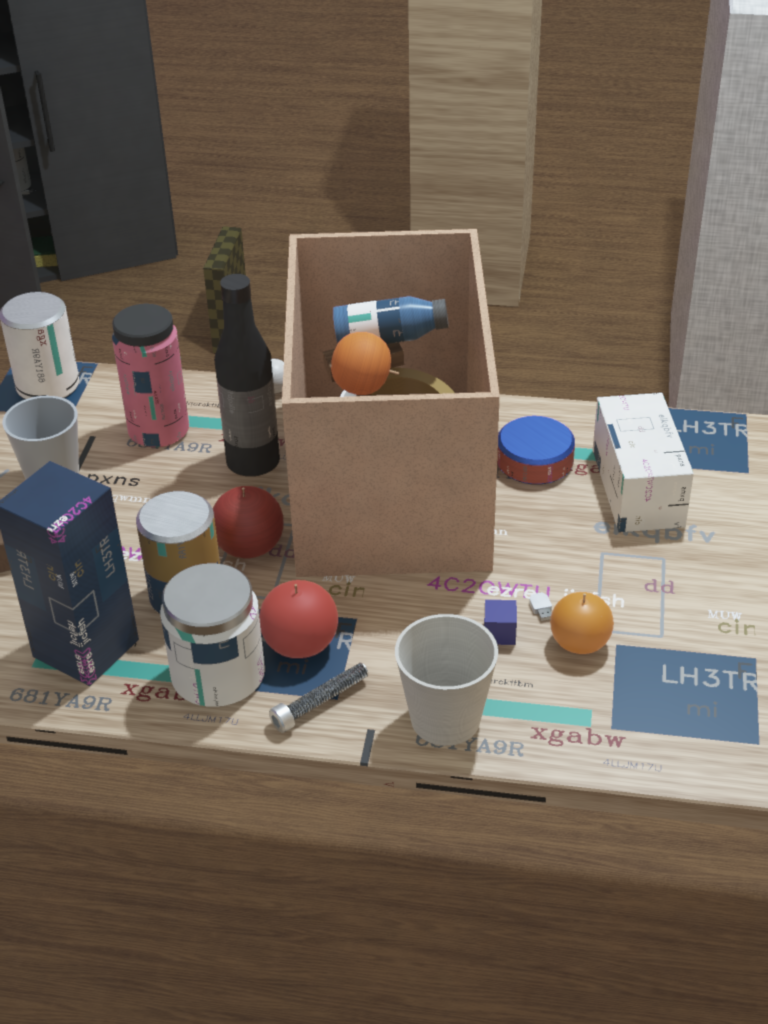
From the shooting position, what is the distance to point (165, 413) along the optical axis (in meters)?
1.641

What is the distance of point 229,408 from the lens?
5.176 feet

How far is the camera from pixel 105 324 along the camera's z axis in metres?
3.155

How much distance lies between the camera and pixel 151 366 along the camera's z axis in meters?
1.596

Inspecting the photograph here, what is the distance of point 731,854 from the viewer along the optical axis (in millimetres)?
2110

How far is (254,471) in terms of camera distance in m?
1.629

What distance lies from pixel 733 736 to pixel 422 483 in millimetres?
372

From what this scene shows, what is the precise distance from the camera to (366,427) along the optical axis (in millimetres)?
1387

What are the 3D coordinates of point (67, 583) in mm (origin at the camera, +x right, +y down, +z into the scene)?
(-279, 63, 1315)

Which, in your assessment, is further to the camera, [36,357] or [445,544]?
[36,357]

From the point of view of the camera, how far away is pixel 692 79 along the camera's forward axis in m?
3.981

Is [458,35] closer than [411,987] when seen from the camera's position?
No

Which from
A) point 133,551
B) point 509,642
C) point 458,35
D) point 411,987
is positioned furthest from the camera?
point 458,35

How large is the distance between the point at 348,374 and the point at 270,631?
0.269 m

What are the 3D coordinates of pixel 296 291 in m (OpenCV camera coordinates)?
(-0.091, -0.229, 1.549)

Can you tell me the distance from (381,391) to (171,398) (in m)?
0.247

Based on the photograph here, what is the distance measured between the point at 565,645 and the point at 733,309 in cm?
123.9

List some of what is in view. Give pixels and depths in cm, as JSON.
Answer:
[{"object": "cup", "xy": [446, 664], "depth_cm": 136.6}, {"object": "jar", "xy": [150, 375], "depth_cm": 160.3}]
